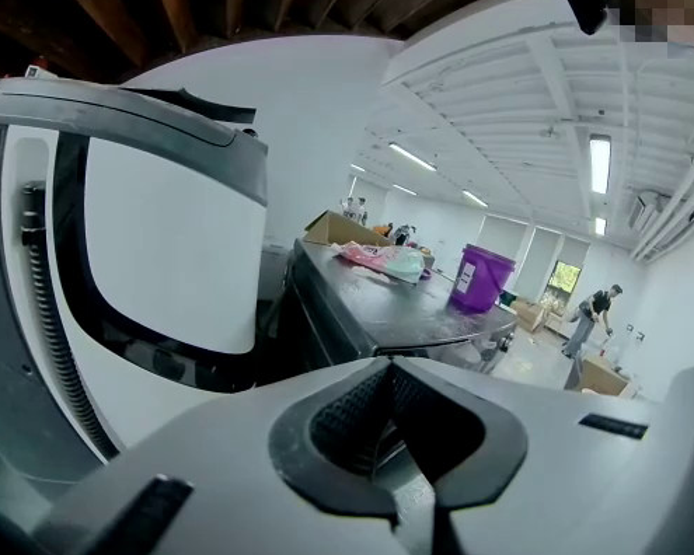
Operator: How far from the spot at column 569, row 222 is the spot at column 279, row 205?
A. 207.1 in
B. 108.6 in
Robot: A
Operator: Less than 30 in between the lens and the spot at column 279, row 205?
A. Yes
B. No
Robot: B
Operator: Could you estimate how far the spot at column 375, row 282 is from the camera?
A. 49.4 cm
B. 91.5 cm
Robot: A
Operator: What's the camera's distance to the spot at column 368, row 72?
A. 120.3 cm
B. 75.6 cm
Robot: A
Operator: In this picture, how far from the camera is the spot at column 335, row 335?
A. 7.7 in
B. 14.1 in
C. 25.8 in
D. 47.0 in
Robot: B
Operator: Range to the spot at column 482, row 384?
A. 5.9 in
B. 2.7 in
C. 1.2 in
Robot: B
